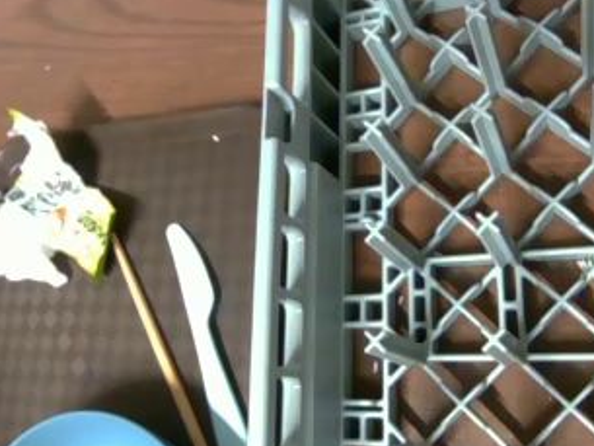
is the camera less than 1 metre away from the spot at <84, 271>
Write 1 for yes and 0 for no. 1
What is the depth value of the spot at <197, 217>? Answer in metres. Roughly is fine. Looks like 0.45 metres.
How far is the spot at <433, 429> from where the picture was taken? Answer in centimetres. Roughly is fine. 35 centimetres.
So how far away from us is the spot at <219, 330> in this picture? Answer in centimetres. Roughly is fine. That's 42 centimetres.
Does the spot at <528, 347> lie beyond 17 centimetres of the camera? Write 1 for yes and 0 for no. 1
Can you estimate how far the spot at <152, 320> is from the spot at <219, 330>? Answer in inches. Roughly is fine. The distance is about 2 inches.
